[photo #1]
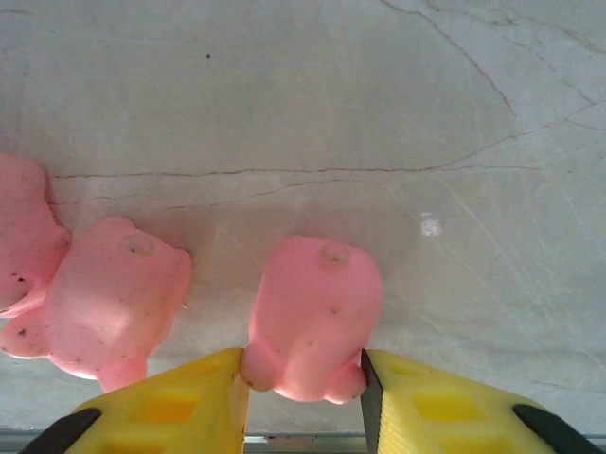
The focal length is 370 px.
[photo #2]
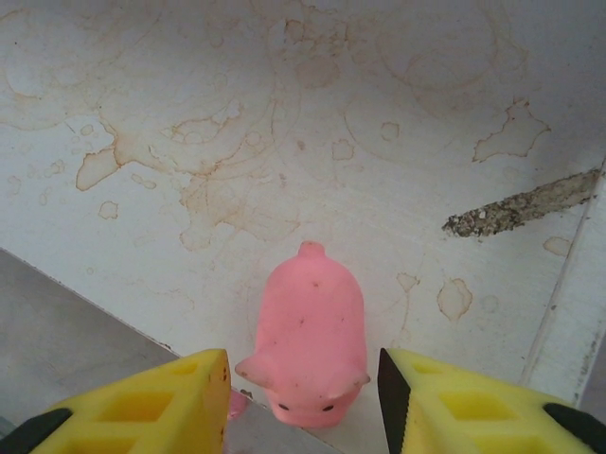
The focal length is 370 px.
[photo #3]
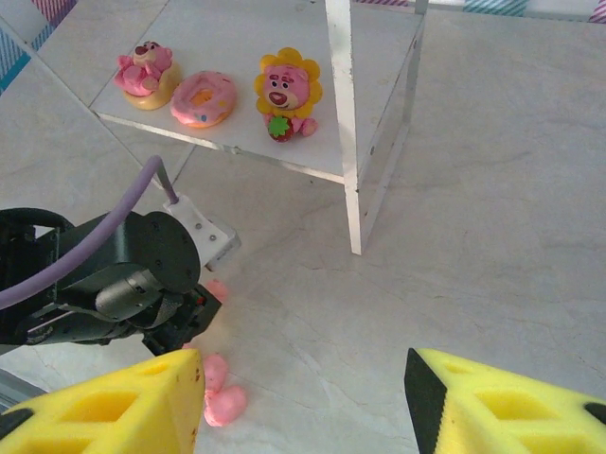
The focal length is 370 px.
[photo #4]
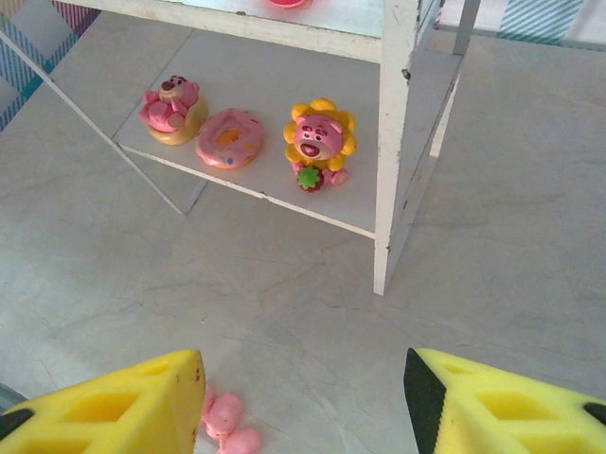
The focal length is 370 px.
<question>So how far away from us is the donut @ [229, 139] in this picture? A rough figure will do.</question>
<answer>33 cm</answer>
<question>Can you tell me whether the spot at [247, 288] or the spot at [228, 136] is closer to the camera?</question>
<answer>the spot at [228, 136]</answer>
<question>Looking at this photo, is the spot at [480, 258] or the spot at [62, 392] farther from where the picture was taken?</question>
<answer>the spot at [480, 258]</answer>
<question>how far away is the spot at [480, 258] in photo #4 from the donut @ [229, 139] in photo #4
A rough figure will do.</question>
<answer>31 cm</answer>
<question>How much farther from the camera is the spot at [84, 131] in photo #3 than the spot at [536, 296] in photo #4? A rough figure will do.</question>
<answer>20 cm</answer>
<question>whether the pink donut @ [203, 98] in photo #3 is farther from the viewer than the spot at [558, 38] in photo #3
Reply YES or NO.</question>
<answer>NO</answer>
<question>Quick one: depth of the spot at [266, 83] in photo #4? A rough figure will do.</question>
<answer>37 cm</answer>
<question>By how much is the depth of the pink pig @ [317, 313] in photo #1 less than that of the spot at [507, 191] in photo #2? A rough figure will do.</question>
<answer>4 cm</answer>
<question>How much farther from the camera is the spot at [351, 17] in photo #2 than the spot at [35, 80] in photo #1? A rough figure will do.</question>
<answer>5 cm</answer>
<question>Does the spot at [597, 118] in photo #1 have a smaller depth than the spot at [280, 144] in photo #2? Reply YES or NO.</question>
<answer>YES</answer>
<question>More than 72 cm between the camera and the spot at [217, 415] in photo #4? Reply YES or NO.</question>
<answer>NO</answer>
